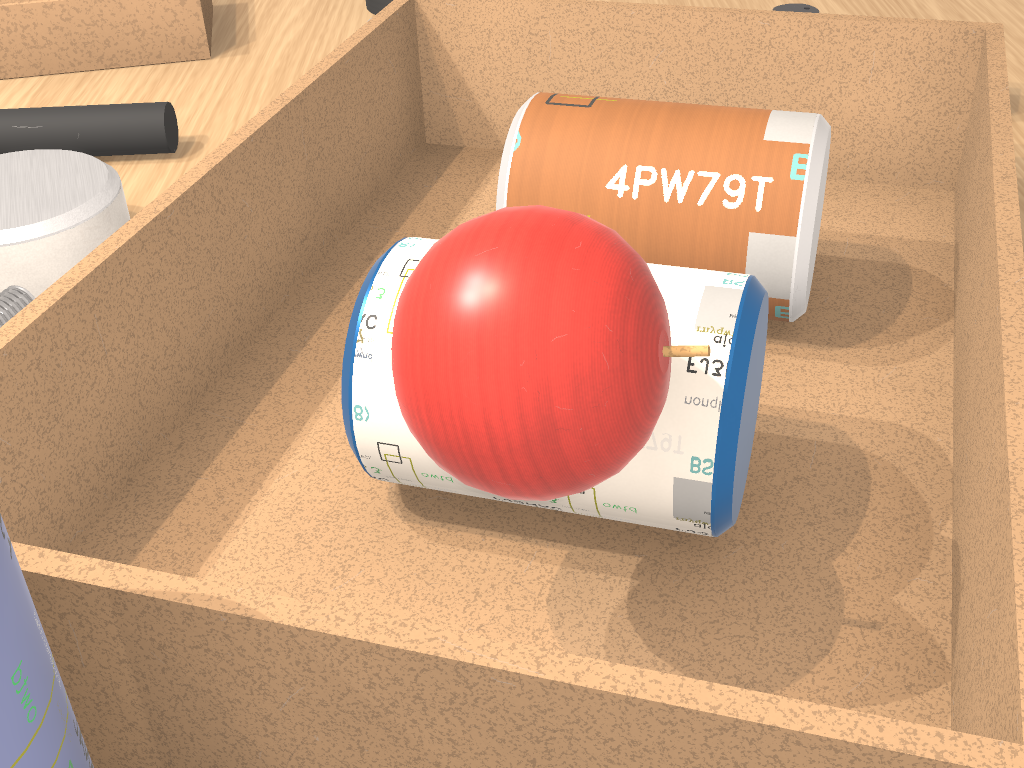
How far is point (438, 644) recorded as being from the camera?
0.222 m

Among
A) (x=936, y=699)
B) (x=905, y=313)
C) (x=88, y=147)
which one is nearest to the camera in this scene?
(x=936, y=699)

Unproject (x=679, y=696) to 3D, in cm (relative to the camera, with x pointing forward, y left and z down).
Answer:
(21.0, -2.9, 5.5)

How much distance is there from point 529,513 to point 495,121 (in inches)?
10.54

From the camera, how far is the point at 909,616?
32.0cm

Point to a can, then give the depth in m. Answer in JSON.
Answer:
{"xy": [681, 182], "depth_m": 0.404}

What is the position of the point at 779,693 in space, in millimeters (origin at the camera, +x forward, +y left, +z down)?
(301, -67, 77)

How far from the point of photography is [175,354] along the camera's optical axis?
0.394 metres

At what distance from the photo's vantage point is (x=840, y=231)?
0.499 meters

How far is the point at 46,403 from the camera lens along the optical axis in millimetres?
333

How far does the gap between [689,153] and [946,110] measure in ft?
0.538

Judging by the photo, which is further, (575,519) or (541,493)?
(575,519)

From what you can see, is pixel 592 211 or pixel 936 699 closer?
pixel 936 699

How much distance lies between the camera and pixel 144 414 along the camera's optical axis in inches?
15.01

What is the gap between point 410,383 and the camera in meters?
0.261

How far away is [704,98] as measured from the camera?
21.08 inches

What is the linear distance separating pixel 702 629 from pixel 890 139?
0.945 feet

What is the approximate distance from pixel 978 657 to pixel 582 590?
10.9 centimetres
